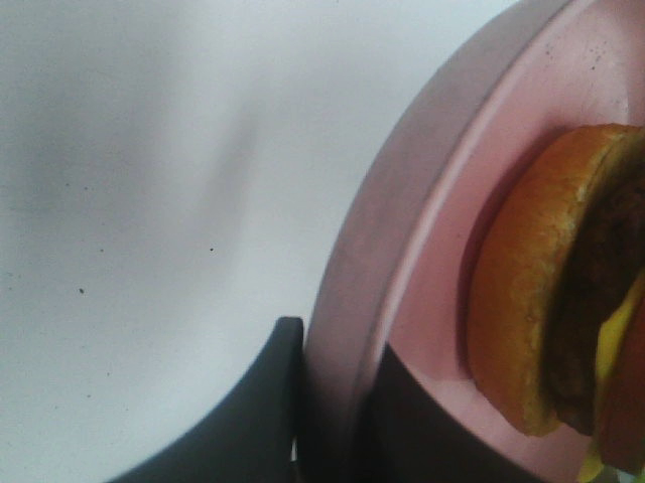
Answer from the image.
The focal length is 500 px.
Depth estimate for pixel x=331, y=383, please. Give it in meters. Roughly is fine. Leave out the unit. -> 0.08
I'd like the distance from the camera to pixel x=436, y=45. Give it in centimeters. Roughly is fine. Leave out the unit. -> 34
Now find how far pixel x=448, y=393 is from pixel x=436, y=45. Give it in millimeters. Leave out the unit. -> 261
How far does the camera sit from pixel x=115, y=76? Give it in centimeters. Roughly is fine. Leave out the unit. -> 20
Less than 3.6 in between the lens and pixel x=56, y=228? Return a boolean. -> False
